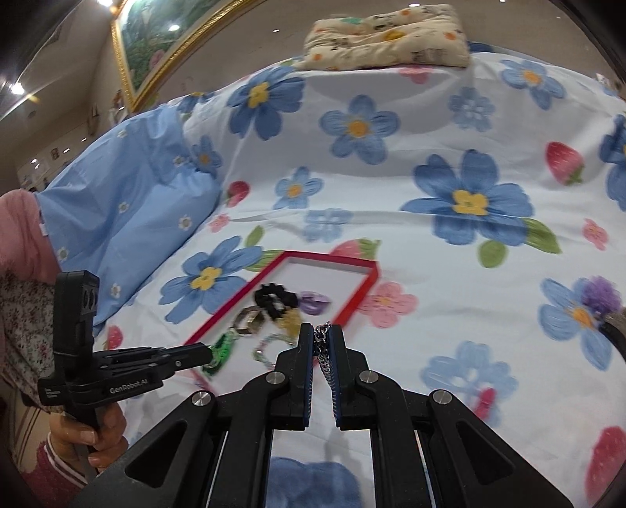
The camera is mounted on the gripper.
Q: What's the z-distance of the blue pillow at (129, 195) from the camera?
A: 0.67 meters.
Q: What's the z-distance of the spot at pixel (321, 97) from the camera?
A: 0.47 meters.
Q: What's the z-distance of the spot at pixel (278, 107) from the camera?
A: 0.52 meters.
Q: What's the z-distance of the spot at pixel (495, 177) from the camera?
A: 0.39 meters.
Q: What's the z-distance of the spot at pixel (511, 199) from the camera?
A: 0.36 meters.
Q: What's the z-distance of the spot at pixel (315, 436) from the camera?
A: 0.20 meters.
